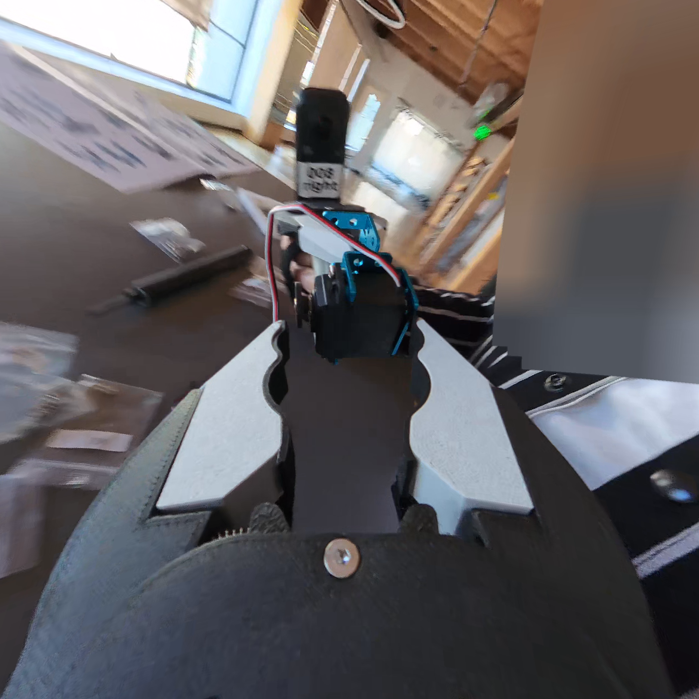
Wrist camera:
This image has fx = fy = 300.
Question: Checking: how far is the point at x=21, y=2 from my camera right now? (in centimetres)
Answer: 251 centimetres.

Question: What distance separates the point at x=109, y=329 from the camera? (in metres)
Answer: 0.20 metres.

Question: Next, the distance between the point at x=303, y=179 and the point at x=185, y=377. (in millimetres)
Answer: 195 millimetres.

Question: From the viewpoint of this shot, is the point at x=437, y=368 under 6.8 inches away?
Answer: Yes.

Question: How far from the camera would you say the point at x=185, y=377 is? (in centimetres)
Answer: 21 centimetres.

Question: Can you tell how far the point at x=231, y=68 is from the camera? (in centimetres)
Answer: 468 centimetres.

